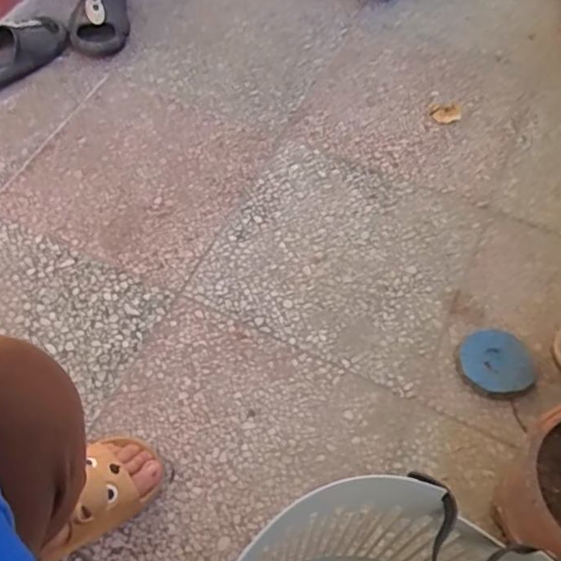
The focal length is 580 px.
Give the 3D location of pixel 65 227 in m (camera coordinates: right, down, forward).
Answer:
(-0.385, -0.095, 1.015)

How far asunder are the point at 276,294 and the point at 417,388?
26.3cm

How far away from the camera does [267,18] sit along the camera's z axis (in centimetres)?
139.8

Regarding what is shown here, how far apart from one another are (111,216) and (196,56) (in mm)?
475

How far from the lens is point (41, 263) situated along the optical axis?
96.5 cm

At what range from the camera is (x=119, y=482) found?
28.23 inches

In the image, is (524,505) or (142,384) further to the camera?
(142,384)

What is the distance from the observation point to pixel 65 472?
383 mm

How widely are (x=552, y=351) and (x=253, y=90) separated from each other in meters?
0.77

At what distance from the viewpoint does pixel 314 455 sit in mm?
820

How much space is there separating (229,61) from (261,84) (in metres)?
0.10

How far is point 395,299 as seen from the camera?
0.97 meters

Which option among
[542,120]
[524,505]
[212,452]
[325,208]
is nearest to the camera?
[524,505]

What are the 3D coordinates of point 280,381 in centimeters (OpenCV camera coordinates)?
(-0.1, 15.5, 88.2)

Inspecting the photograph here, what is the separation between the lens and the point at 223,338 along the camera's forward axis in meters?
0.91

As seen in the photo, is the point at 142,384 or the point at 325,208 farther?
the point at 325,208

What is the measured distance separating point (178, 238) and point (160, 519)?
474 millimetres

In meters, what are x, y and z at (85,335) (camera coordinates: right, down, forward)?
(-0.312, 0.088, 0.901)

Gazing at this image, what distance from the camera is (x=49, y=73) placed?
1206 millimetres

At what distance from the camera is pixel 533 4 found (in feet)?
4.79

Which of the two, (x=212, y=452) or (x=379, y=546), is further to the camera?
(x=212, y=452)

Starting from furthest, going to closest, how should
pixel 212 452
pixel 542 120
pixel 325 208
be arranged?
pixel 542 120 → pixel 325 208 → pixel 212 452

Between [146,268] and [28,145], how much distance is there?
38.1cm
